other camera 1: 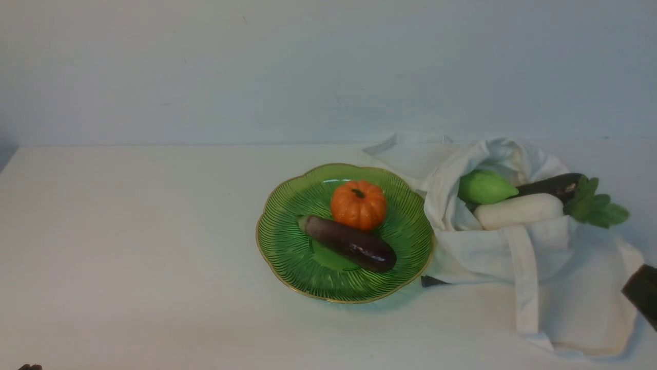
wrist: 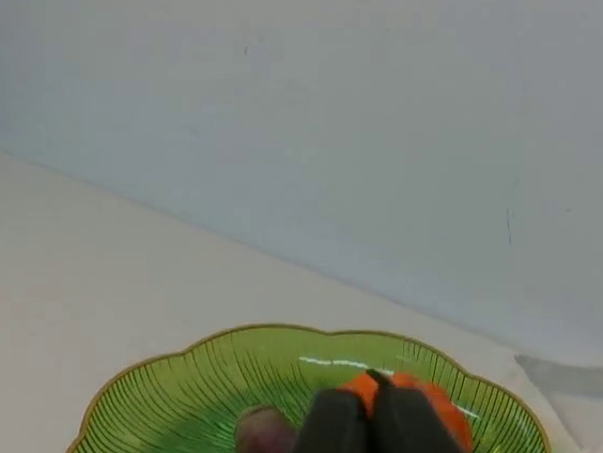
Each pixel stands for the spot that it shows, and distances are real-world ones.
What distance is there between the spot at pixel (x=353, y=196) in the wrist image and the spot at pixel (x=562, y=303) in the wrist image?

16.0 cm

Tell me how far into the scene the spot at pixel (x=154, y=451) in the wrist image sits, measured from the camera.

46.4 cm

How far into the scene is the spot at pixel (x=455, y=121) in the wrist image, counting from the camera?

60.1 cm

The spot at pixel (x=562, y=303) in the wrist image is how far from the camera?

60.7 cm

